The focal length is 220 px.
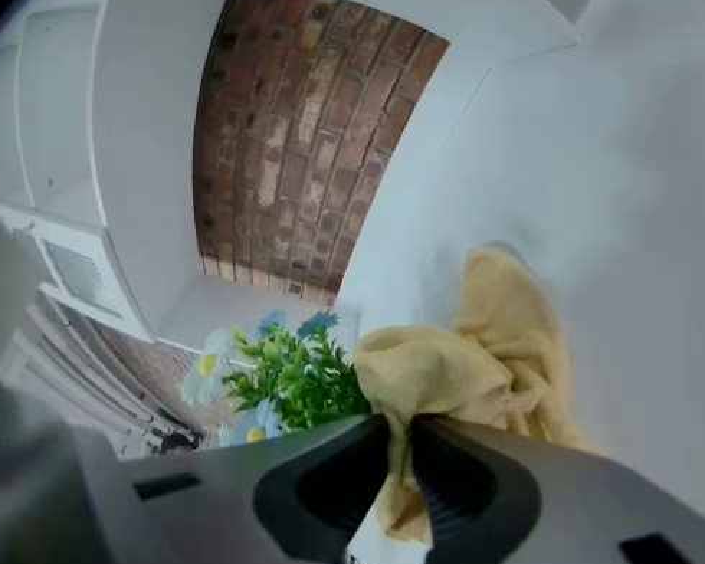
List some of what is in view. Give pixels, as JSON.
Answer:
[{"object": "plant", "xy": [299, 380]}, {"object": "yellow cloth", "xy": [485, 358]}]

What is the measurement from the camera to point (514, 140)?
0.551 ft

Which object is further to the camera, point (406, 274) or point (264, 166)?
point (264, 166)

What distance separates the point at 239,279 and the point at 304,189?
0.40 m

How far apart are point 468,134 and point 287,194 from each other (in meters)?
0.43

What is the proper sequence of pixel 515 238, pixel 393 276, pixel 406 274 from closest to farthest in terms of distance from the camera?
1. pixel 515 238
2. pixel 406 274
3. pixel 393 276

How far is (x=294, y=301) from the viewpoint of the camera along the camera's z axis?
654 mm

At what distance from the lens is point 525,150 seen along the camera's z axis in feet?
0.49

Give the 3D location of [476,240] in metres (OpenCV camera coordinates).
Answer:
(0.125, -0.045, 0.198)

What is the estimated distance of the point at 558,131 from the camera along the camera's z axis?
0.11 m

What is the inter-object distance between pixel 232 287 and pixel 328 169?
42.1cm

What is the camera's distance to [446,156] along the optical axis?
0.33 meters

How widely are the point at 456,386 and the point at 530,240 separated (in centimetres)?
12.4

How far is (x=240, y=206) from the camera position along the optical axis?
1.863 feet

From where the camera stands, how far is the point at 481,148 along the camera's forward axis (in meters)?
0.23

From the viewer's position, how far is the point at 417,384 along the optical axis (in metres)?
0.09

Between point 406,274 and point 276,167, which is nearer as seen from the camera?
point 406,274

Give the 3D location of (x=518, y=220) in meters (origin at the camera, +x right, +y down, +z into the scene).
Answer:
(0.133, -0.055, 0.145)
